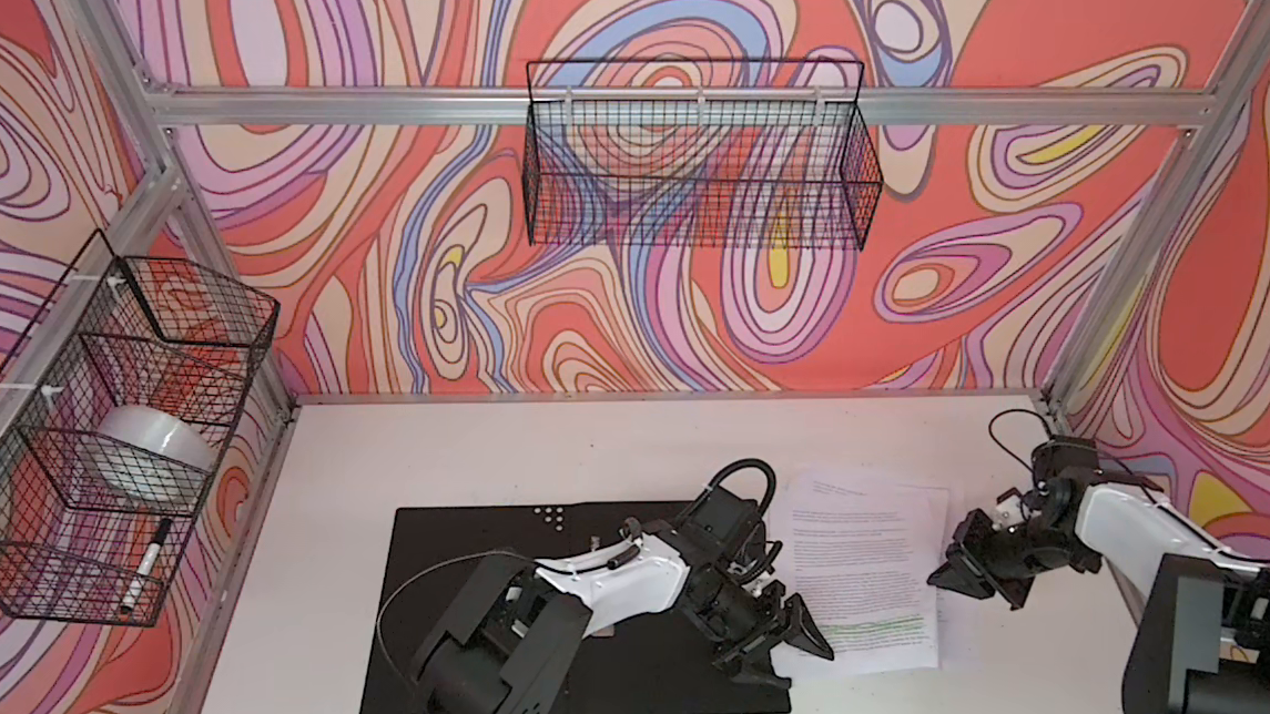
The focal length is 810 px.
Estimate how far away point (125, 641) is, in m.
0.896
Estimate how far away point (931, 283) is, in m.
1.148
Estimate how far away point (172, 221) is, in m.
0.997
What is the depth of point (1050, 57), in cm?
92.0
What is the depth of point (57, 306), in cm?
78.0
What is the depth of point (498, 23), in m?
0.884
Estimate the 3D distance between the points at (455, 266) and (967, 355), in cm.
77.2
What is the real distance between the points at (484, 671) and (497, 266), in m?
0.681
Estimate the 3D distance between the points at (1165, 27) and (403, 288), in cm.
96.0
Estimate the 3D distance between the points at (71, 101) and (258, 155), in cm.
19.6
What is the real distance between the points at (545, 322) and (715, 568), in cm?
52.5
